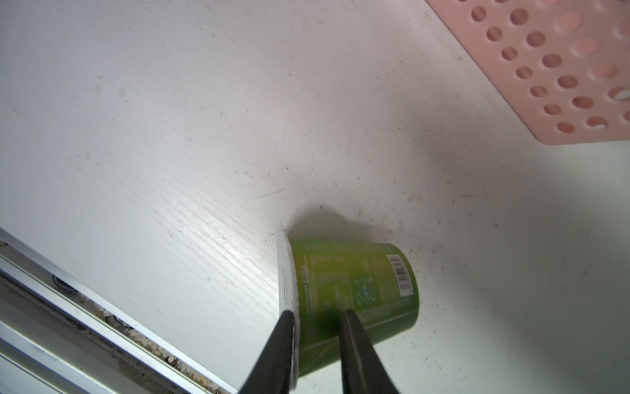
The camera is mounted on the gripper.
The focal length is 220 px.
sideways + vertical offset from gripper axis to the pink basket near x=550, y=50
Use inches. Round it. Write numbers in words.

Five inches right, four inches up

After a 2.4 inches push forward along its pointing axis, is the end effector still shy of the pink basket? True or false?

True

